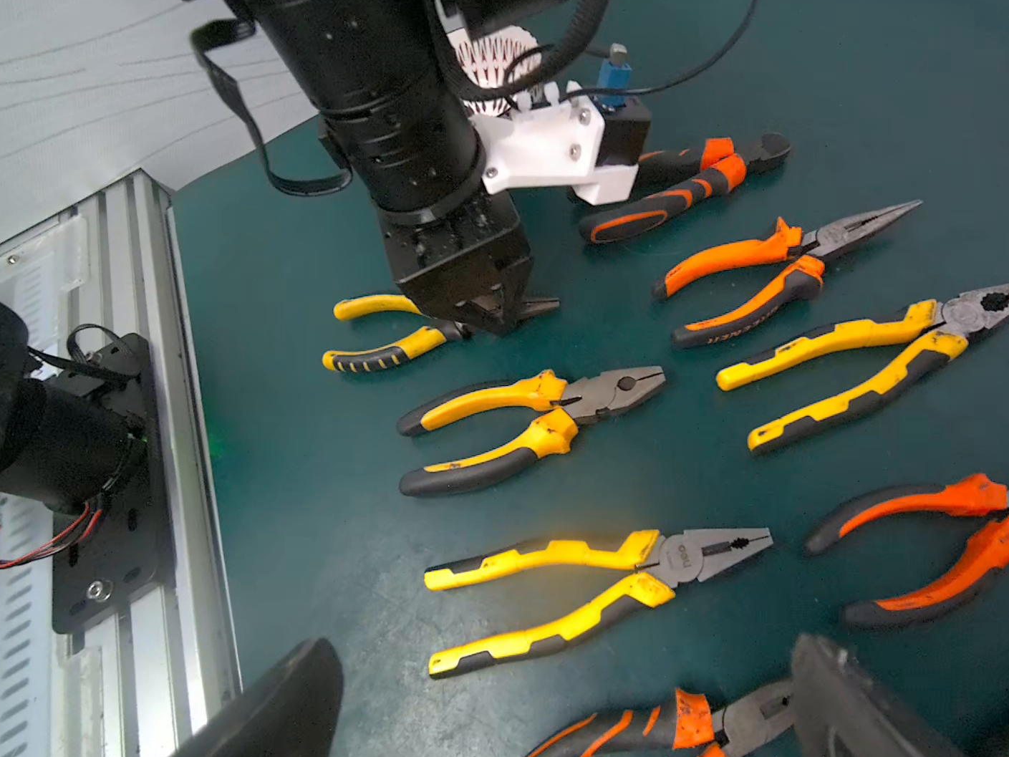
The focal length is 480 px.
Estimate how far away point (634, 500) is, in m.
0.271
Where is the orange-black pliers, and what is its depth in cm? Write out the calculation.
Position in the image: (813, 247)
Edge pixels: (776, 225), (809, 299)
Size in the image = sqrt((809 - 776)**2 + (299 - 225)**2) = 81 px
True size ~ 4.8 cm
Depth = focal length * true size / size in the image = 480 * 4.8 / 81 = 28.4 cm
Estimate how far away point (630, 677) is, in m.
0.235
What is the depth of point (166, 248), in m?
0.440
